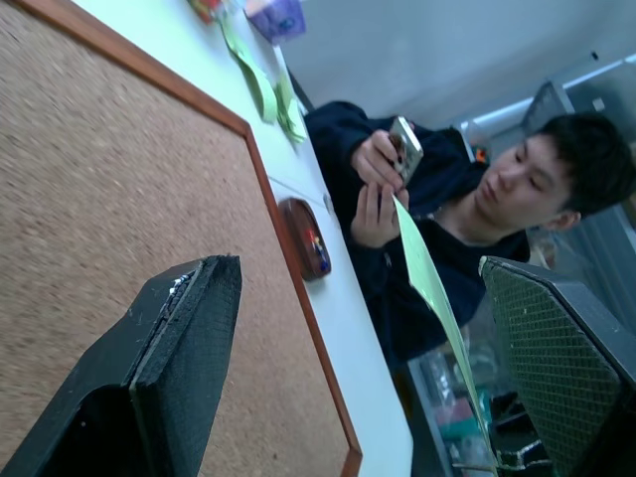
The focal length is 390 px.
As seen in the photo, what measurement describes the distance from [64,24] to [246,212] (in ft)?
0.493

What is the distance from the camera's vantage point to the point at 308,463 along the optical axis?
8.91 inches

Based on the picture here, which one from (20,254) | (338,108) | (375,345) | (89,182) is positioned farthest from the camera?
(338,108)

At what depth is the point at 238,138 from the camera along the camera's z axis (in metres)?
0.322

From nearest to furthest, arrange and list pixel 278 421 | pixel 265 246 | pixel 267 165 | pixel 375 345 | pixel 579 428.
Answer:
pixel 579 428 → pixel 278 421 → pixel 265 246 → pixel 267 165 → pixel 375 345

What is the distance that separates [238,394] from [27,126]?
0.141 m

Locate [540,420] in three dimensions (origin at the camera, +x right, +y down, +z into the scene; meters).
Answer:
(0.046, 0.037, 0.079)

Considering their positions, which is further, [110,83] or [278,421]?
[278,421]

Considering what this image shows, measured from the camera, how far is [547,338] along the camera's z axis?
0.074 meters

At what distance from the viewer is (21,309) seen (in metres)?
0.104

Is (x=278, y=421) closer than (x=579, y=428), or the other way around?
(x=579, y=428)

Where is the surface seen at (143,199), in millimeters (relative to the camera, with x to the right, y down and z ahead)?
(-77, -20, 171)

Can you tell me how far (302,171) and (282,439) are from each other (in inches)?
16.10

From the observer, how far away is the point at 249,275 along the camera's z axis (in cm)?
24.8

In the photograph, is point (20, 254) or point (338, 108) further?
point (338, 108)

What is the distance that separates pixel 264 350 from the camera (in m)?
0.231

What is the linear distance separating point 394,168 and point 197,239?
0.418 meters

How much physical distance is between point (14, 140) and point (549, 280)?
0.502 feet

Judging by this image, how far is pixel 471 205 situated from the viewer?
806mm

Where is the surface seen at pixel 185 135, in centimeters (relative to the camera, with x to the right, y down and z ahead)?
(-7.9, -6.4, 22.9)

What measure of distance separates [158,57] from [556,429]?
26.2cm

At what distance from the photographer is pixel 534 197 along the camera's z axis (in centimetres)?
70.8

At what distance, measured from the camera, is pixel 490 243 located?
843 mm
